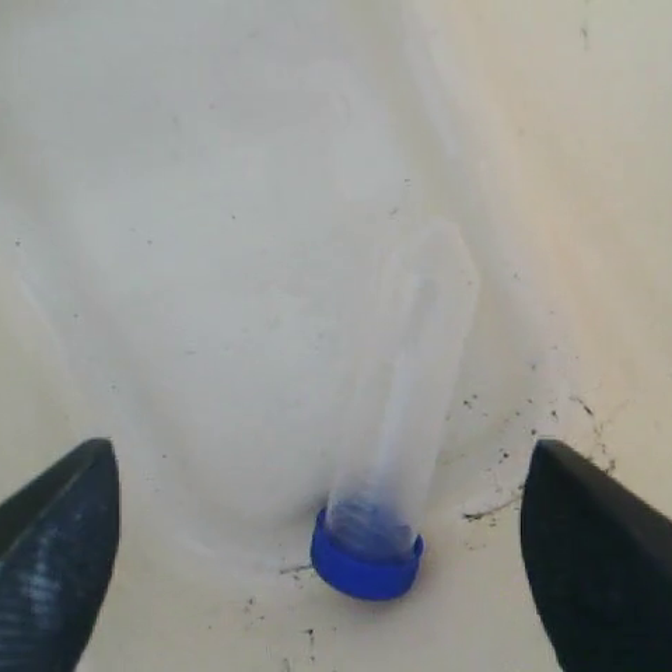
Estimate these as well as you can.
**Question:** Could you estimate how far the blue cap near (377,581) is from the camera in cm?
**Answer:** About 20.7 cm.

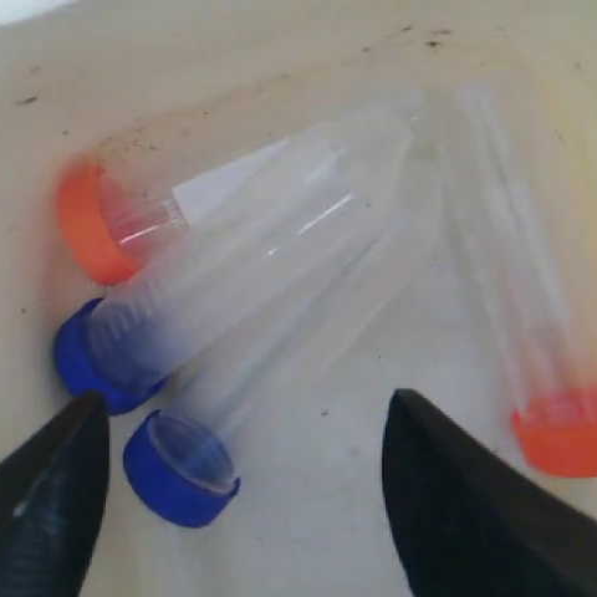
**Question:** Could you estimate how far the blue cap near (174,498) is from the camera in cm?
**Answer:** About 16.9 cm.

